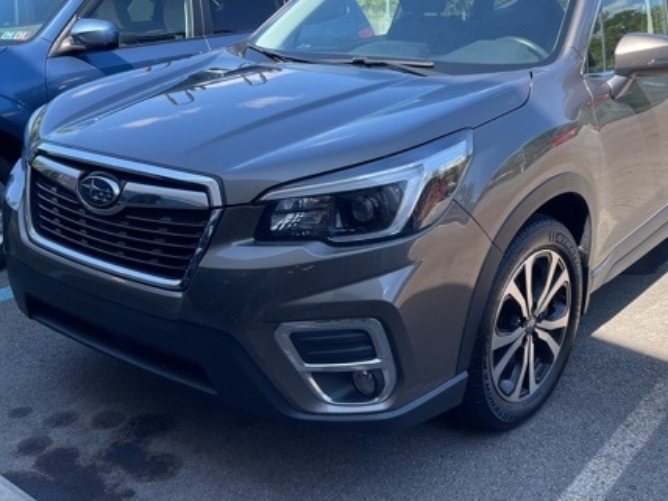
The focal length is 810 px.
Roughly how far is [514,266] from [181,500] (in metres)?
1.36

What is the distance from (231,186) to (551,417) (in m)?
1.65

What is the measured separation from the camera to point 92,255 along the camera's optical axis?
2760mm

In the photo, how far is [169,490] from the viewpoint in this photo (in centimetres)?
283

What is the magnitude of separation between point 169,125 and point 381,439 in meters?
1.39

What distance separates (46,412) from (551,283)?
2.05 meters

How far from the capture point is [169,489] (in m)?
2.84

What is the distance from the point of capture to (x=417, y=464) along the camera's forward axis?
2919mm

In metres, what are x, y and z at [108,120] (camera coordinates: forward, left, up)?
(2.91, 0.80, 0.46)

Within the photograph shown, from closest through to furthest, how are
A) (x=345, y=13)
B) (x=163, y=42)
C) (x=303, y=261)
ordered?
(x=303, y=261), (x=345, y=13), (x=163, y=42)

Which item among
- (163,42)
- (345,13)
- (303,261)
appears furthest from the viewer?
(163,42)

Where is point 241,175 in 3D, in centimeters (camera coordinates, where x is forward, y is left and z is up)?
(240, 27, 22)

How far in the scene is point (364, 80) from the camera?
10.0ft

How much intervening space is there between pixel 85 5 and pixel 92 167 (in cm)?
267

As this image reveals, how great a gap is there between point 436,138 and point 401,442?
1190mm

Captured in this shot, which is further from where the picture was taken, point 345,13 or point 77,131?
point 345,13

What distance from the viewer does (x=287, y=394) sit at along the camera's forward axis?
8.10ft

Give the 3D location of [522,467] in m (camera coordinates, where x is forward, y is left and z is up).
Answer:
(2.88, -0.67, -0.77)

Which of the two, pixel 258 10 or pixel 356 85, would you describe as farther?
pixel 258 10

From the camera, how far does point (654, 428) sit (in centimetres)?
310

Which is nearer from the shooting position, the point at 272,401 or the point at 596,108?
the point at 272,401

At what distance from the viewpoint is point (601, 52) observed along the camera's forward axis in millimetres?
3312

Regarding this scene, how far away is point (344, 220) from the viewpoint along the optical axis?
7.92 ft
